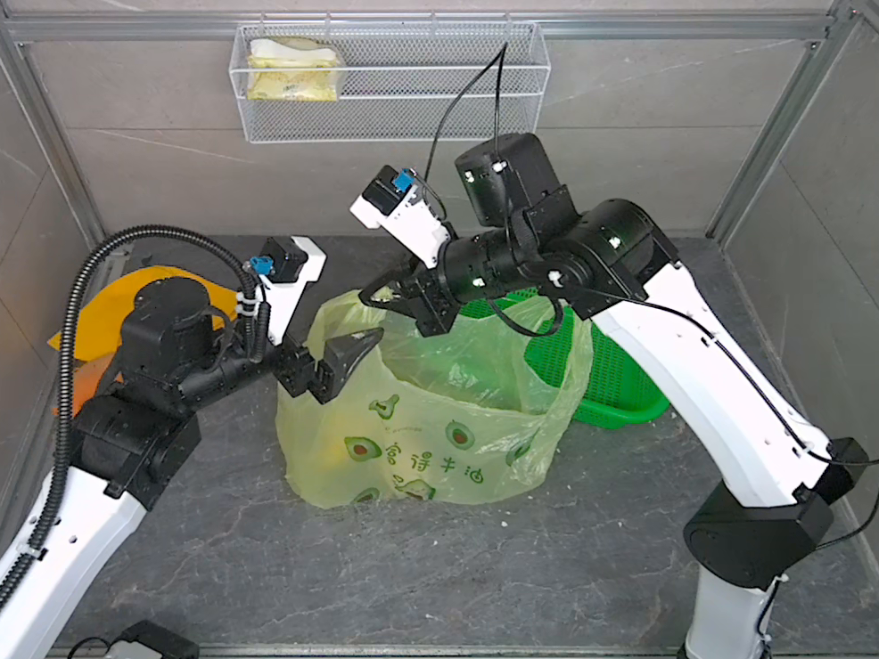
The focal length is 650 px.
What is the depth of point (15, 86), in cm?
98.5
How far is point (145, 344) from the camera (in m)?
0.473
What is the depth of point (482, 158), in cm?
50.4
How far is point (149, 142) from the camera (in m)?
1.109
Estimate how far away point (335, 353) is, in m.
0.566
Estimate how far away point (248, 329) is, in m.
0.576
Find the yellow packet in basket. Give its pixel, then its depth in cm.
(269, 77), 88.0 cm
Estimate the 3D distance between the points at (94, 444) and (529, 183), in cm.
38.0
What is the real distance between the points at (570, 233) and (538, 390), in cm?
35.1
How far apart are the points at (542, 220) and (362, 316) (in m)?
0.229
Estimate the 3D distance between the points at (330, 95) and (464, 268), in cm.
42.4
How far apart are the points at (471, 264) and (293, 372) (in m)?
0.183
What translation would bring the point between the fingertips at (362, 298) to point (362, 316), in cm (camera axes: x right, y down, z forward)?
0.0, 1.8, 0.7
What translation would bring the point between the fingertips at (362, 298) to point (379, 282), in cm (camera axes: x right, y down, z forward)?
1.7, -1.6, -3.4
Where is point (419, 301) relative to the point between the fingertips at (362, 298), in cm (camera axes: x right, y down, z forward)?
5.1, 0.1, -9.3
